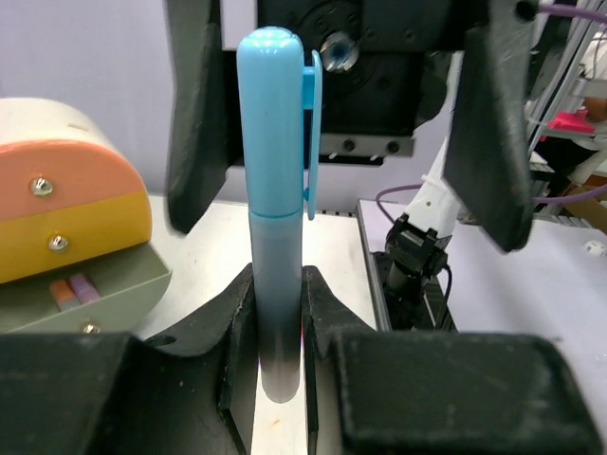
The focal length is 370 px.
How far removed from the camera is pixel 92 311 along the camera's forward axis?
42.3 centimetres

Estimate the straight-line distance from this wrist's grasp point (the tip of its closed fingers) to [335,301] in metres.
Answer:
0.05

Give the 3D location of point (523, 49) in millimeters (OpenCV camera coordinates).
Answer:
(71, -57, 116)

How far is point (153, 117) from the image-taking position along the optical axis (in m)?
0.75

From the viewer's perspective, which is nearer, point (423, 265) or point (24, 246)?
point (24, 246)

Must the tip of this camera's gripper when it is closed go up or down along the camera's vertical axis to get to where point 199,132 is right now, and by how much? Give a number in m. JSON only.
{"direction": "up", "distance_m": 0.047}

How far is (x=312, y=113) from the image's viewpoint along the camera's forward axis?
3.62 inches

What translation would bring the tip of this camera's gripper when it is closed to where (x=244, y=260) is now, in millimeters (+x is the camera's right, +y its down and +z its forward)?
(-86, 35, 508)

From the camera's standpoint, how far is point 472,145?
4.86 inches

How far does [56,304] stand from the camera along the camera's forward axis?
0.50 meters

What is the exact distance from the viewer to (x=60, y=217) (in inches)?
16.82

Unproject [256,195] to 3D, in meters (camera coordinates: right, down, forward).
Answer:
(-0.010, -0.009, 0.095)

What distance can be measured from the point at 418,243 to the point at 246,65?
487 mm

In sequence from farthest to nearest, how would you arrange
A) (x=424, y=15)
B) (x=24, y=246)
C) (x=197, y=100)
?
(x=24, y=246), (x=424, y=15), (x=197, y=100)

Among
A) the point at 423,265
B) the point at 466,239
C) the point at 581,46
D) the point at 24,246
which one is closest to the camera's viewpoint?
the point at 24,246

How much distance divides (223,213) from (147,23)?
36.9cm

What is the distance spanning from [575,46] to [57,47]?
0.93 meters

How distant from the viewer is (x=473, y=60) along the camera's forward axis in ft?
0.41

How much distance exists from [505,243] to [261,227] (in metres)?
0.07

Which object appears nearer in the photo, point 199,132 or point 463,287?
point 199,132

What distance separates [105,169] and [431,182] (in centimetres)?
41.3

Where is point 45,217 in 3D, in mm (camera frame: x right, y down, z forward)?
(-285, -15, 417)

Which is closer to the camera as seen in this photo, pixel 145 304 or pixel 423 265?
pixel 145 304

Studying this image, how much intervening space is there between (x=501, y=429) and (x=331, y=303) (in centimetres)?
7.2

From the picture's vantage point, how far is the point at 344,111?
17.4 centimetres

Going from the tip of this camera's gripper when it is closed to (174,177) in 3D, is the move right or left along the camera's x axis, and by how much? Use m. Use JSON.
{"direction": "left", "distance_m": 0.029}

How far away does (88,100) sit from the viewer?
2.401 ft
